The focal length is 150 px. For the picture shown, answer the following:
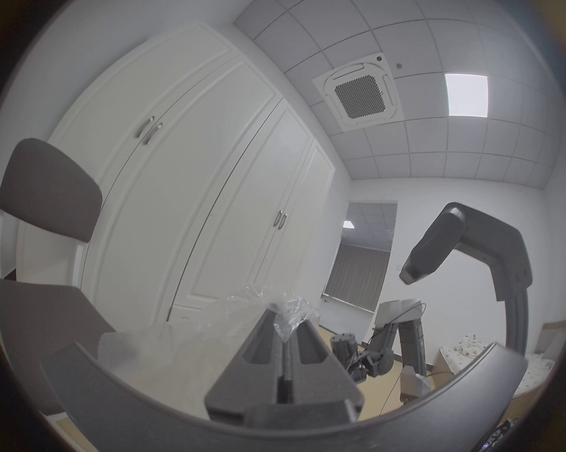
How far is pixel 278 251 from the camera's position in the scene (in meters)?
0.953

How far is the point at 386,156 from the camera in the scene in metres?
2.094

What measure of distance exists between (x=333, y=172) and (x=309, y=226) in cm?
58.8

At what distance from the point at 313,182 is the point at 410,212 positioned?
2.059 metres

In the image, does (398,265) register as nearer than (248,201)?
No

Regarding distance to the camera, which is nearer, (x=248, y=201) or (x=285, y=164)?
(x=248, y=201)

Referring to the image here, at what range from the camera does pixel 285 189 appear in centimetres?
94.3

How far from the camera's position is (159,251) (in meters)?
0.500

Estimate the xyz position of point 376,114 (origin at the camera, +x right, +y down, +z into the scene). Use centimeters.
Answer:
(121.4, -145.8, 149.9)

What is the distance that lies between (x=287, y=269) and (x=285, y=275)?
43 mm

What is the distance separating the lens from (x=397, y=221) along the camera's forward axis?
6.968 feet

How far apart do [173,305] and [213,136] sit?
77.9 cm

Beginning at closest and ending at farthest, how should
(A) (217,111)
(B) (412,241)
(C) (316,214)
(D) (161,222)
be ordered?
(D) (161,222)
(A) (217,111)
(C) (316,214)
(B) (412,241)

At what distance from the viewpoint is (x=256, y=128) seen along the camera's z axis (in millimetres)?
745

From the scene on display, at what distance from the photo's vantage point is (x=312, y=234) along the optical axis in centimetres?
117.3

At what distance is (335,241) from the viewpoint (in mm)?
2699

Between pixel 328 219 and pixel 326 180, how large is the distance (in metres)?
1.278

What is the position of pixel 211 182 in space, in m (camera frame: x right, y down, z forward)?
(-0.315, -0.196, 0.626)

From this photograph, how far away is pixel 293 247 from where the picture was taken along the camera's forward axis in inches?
41.39

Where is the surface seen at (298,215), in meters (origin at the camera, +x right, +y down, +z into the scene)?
(0.109, -0.076, 1.053)

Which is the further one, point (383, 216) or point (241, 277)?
point (383, 216)

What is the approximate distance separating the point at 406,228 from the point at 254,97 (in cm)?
259.8

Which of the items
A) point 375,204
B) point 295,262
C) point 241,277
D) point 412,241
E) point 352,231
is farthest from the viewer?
point 352,231
